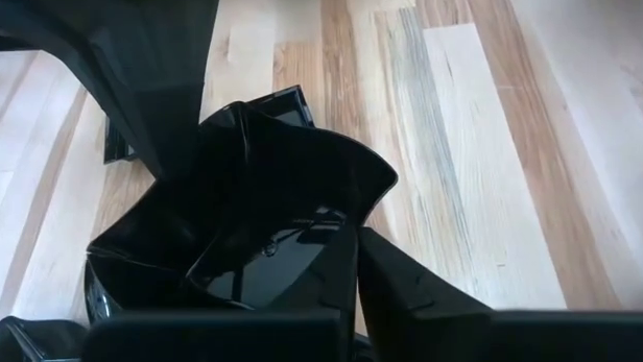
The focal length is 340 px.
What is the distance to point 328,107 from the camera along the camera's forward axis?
26.8cm

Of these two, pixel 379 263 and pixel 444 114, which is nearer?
pixel 379 263

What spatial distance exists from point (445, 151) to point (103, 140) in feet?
0.907

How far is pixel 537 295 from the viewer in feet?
0.625

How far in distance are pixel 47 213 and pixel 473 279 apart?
312mm

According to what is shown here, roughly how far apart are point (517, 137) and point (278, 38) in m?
0.216

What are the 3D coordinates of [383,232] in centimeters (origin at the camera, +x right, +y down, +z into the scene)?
(4.0, 3.3, 21.9)

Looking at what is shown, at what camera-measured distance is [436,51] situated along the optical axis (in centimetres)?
27.7

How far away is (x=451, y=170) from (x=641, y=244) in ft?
0.371

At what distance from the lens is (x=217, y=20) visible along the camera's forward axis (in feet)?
1.089

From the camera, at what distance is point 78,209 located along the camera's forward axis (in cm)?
26.0

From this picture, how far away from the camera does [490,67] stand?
0.262m

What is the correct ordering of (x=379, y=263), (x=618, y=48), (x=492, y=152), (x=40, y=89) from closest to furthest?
1. (x=379, y=263)
2. (x=492, y=152)
3. (x=618, y=48)
4. (x=40, y=89)

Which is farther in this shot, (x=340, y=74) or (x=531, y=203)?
(x=340, y=74)

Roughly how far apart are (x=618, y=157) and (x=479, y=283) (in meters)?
0.128

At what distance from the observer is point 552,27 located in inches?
10.63

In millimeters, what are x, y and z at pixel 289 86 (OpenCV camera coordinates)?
(-27, -79, 283)

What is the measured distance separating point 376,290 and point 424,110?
20.3 centimetres

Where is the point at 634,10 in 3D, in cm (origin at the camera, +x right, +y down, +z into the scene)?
(24.8, -13.5, 26.6)

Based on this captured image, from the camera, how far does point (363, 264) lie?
8.7 centimetres

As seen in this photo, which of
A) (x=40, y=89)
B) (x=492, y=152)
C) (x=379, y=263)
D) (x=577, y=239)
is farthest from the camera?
(x=40, y=89)

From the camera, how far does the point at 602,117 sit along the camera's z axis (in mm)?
231

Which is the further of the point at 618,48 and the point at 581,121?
the point at 618,48
